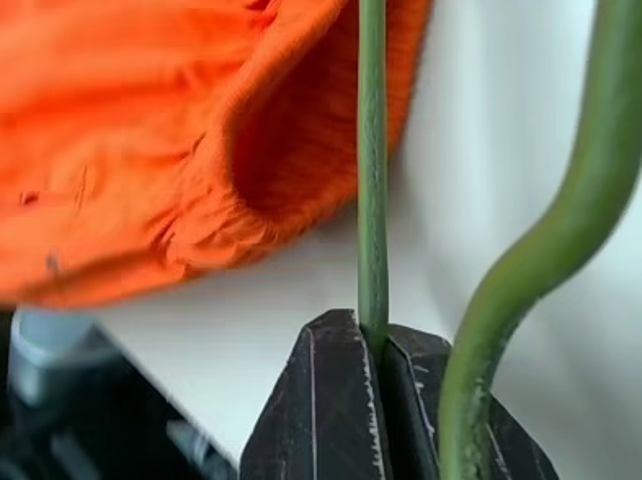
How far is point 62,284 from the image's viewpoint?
15.0 centimetres

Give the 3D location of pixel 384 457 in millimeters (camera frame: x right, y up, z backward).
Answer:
(6, -21, -60)

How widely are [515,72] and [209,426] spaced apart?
0.393 ft

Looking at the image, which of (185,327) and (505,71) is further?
(185,327)

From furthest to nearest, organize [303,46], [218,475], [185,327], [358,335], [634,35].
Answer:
[218,475] → [185,327] → [303,46] → [358,335] → [634,35]

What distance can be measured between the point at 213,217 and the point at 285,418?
0.191 ft

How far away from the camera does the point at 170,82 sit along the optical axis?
149 millimetres

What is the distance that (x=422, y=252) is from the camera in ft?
0.43

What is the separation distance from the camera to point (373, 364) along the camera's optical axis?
73 millimetres

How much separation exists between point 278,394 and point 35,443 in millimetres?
374

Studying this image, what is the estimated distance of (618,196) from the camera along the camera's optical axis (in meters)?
0.05

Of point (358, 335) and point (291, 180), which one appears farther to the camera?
point (291, 180)

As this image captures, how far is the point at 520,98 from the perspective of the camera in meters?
0.12

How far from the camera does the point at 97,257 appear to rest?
0.456 ft

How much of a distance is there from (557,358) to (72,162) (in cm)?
12.4

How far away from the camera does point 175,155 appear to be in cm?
13.6

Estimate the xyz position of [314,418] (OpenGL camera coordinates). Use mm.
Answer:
(-1, -18, -65)

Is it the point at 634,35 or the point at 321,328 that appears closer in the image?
the point at 634,35

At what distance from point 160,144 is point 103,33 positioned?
0.05m

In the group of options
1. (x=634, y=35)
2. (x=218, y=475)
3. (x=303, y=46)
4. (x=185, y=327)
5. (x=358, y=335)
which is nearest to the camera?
(x=634, y=35)

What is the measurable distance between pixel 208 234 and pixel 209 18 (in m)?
0.06

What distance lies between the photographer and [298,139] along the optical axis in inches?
5.11

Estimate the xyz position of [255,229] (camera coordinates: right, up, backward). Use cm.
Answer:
(-1.2, 0.2, -11.6)
